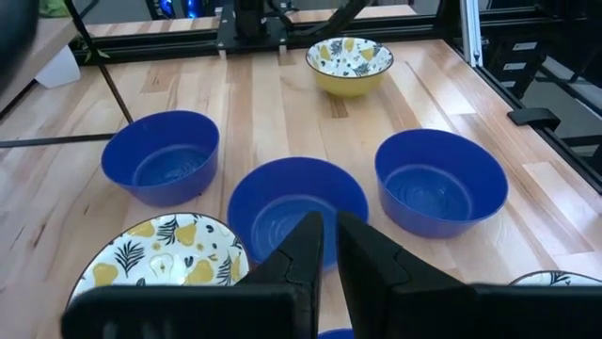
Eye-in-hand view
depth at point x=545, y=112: 0.42 metres
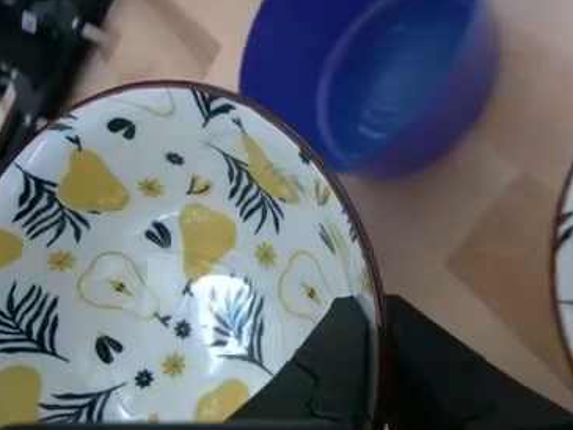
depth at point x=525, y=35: 0.20 metres
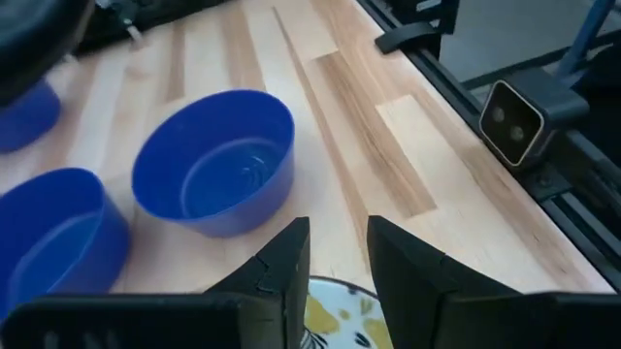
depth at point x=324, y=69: 0.34 metres
